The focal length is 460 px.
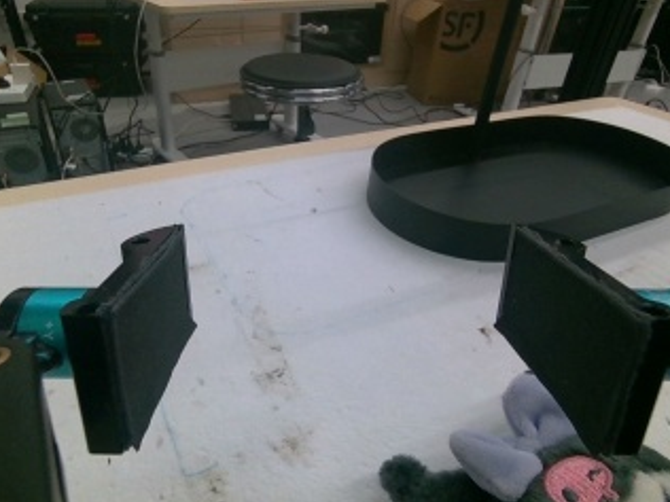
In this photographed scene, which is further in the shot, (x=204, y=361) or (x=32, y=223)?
(x=32, y=223)

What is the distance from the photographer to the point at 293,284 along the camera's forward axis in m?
0.279

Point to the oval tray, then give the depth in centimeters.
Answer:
[535, 191], 40.7 centimeters

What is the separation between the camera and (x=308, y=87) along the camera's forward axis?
1072 mm

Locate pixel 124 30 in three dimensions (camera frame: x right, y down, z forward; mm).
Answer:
(-1043, -1090, 2195)

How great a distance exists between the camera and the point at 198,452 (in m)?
0.186

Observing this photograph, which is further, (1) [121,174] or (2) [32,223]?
(1) [121,174]

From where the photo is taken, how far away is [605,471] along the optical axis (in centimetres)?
14.0

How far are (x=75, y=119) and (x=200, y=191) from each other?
1287 millimetres

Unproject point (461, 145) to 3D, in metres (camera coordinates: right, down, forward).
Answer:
(0.118, -0.100, 0.442)

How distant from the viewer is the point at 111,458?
0.180 metres

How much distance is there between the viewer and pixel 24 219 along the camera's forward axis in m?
0.316

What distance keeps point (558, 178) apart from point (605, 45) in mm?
1283

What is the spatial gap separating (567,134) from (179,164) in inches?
15.36

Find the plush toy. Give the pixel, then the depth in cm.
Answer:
[535,462], 14.3 cm

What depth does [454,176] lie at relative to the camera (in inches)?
16.44

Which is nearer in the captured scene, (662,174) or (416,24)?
(662,174)

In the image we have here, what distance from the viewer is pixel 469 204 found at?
1.242ft

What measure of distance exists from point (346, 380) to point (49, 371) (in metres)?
0.165
